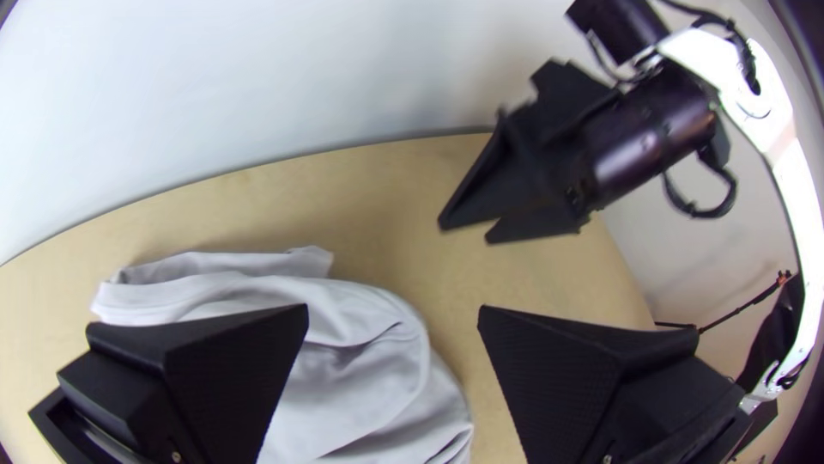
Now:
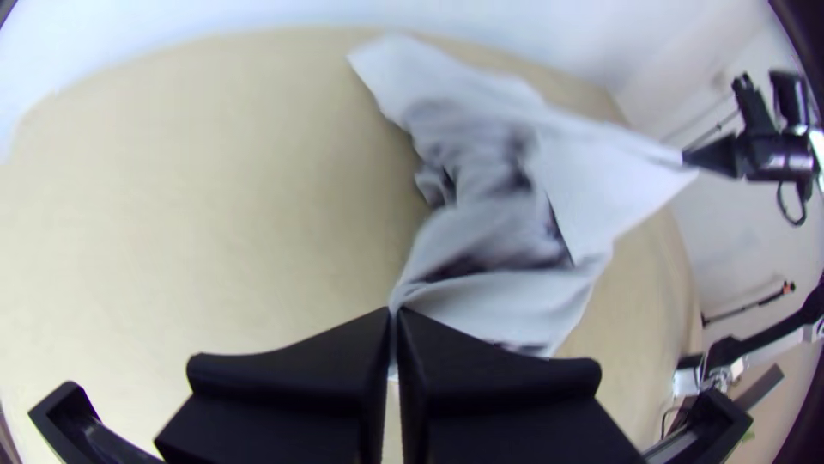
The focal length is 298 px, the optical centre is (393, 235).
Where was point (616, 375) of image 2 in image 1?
out of view
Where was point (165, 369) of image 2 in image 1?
out of view
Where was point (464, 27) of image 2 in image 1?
[311, 133]
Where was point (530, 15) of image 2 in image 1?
[400, 87]
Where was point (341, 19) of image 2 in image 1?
[166, 179]
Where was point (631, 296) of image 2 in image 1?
hidden
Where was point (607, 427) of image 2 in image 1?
on the gripper
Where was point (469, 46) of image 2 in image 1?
[317, 161]
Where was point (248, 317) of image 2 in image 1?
out of view
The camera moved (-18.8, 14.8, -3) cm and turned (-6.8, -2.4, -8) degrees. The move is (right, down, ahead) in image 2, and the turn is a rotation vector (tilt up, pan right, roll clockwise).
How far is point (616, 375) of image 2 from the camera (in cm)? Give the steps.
In image 1: out of view, so can't triangulate
Estimated depth ≈ 25.6 cm
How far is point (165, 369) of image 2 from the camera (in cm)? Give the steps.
In image 1: out of view, so can't triangulate
Estimated depth ≈ 13.9 cm
